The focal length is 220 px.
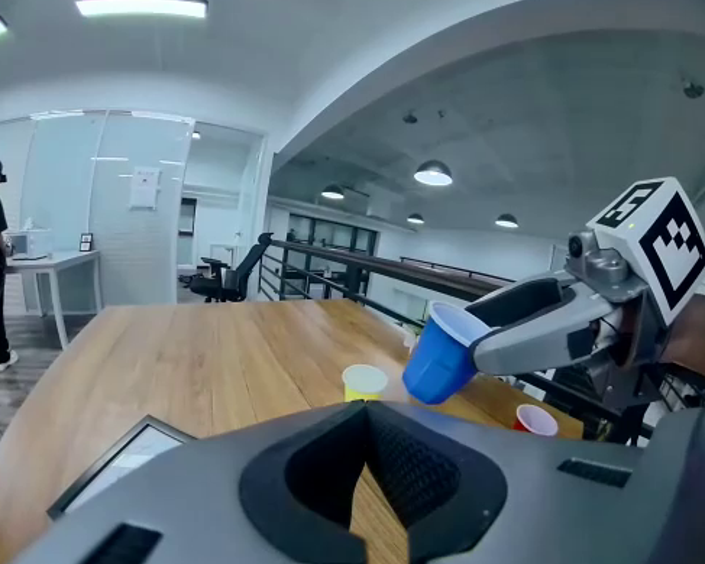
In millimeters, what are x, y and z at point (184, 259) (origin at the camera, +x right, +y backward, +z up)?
(-3873, -4413, 574)

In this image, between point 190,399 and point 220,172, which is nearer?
point 190,399

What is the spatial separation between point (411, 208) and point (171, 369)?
21.640ft

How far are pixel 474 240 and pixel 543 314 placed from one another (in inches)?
245.42

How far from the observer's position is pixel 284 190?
5.433m

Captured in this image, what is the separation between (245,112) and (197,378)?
334.7 cm

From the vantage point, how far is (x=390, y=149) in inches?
166.45

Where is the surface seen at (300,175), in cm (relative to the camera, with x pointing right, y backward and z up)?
(-137.9, -548.5, 282.1)

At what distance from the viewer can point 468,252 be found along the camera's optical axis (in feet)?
17.899

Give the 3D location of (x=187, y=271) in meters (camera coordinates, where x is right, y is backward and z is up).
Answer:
(-3.575, -4.168, 0.287)

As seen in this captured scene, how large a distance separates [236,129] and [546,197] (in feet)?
19.817

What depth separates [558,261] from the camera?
398.9 centimetres

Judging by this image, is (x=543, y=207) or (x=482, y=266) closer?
(x=543, y=207)

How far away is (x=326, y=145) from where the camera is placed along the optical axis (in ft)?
14.606

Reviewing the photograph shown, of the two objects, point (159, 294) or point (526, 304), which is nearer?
point (526, 304)

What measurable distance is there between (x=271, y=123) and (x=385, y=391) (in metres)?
3.443

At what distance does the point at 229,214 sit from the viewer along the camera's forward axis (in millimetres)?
4466

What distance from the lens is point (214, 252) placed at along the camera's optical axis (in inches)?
174.34

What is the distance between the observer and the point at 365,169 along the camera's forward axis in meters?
5.393

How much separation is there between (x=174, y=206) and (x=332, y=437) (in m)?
3.187

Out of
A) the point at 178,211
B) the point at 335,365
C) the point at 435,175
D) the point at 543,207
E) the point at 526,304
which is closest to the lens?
the point at 526,304

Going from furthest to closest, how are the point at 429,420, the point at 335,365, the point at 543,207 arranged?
the point at 543,207 > the point at 335,365 > the point at 429,420

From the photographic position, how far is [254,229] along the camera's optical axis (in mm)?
2829
